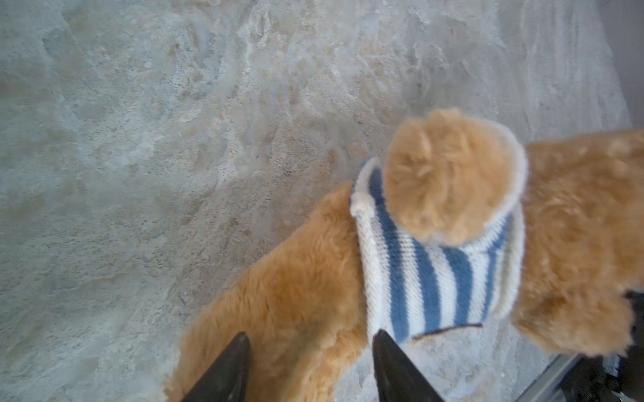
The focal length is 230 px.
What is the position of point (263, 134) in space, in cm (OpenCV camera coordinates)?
(-4.1, -6.4, 19.4)

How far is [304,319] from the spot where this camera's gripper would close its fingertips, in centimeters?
0.9

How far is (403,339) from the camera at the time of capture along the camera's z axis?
115 millimetres

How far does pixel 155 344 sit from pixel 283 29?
0.867ft

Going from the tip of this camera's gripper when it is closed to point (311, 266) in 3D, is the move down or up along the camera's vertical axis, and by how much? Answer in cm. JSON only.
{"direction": "up", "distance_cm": 2.8}

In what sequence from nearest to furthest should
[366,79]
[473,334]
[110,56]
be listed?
1. [110,56]
2. [366,79]
3. [473,334]

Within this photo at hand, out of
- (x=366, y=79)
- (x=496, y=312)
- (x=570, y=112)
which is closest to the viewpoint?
(x=496, y=312)

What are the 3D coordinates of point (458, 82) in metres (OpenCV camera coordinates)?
(0.176, -0.146, 0.266)

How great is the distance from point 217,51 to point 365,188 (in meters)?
0.175

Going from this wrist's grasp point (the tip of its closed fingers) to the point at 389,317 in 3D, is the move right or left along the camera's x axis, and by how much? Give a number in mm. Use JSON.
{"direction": "right", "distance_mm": 38}

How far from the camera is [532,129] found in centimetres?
30.1

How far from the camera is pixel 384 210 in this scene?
10.1 centimetres

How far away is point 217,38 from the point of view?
188 mm

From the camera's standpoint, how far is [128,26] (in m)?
0.169

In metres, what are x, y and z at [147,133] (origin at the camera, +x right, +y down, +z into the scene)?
(-0.122, -0.057, 0.169)

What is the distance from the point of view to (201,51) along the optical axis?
0.183m

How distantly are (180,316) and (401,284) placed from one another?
0.158m

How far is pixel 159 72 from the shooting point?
17.4 centimetres

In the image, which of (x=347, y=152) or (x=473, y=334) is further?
(x=473, y=334)

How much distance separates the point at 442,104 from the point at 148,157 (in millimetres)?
296

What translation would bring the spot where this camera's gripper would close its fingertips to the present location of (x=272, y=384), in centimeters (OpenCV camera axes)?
(-1.4, 1.2, -0.5)

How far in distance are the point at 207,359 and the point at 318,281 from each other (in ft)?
0.187

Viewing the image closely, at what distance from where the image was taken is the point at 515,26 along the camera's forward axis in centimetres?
30.2

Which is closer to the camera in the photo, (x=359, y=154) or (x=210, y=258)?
(x=210, y=258)

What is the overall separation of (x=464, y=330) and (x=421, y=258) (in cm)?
21.3

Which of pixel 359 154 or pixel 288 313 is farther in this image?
pixel 359 154

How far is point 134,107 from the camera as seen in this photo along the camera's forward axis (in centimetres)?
16.7
